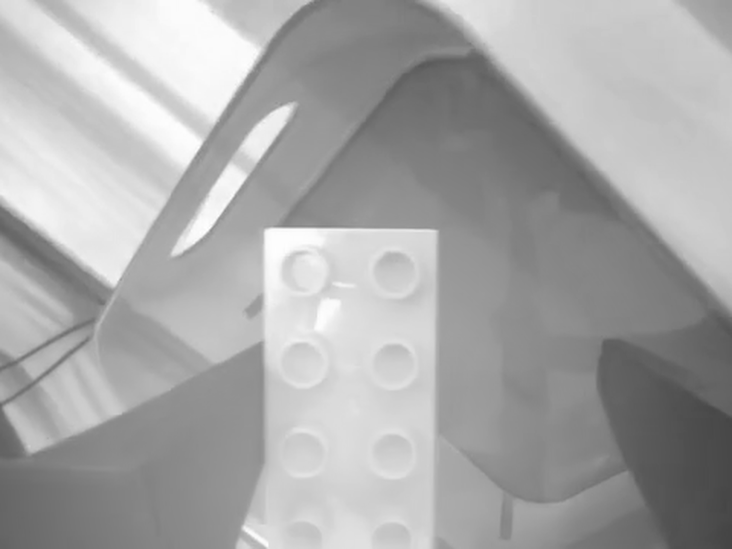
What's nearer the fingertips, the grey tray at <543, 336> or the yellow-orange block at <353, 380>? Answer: The yellow-orange block
